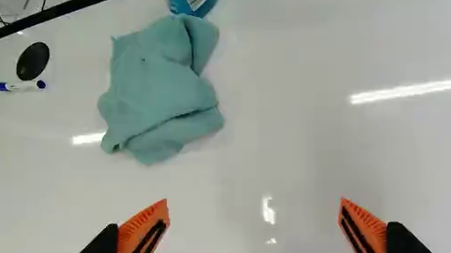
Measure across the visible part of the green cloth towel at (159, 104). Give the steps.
Physical size ≈ 20.9 cm
Edges: (155, 22), (163, 159)
Size in the image = √((163 - 155)² + (159 - 22)²) = 137 px
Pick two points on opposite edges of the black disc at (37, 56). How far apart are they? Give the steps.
Physical size ≈ 9.1 cm
Edges: (18, 76), (48, 46)
Size in the image = √((48 - 18)² + (76 - 46)²) = 42 px
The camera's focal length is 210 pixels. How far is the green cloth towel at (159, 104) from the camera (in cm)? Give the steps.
Depth = focal length × physical size / size in the image = 210 × 20.9 / 137 = 32.0 cm
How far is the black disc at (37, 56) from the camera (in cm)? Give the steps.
Depth = focal length × physical size / size in the image = 210 × 9.1 / 42 = 45.5 cm
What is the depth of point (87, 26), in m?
0.426
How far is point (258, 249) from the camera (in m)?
0.287
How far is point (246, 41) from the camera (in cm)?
35.3
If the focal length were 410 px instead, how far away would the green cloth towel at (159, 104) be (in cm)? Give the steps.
Depth = focal length × physical size / size in the image = 410 × 20.9 / 137 = 62.5 cm
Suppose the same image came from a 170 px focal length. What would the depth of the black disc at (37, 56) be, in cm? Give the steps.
Depth = focal length × physical size / size in the image = 170 × 9.1 / 42 = 36.8 cm
